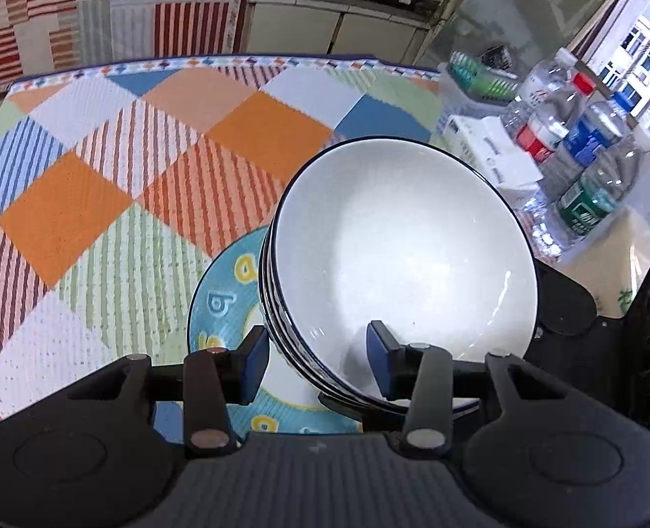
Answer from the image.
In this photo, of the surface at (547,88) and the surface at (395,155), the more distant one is the surface at (547,88).
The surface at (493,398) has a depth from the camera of 3 in.
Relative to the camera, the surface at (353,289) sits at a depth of 6 in.
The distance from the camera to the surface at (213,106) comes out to 17 in.
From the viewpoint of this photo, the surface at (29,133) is 13 in away.
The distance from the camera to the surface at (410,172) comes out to 6 in.
